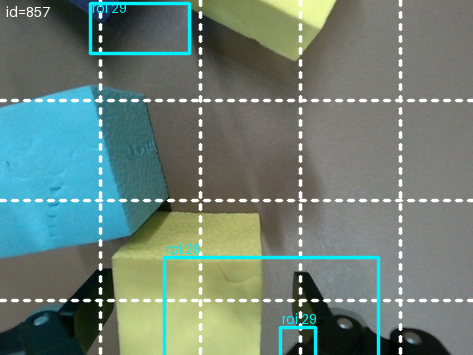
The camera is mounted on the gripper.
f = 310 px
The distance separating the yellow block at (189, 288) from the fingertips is 4.8 centimeters.
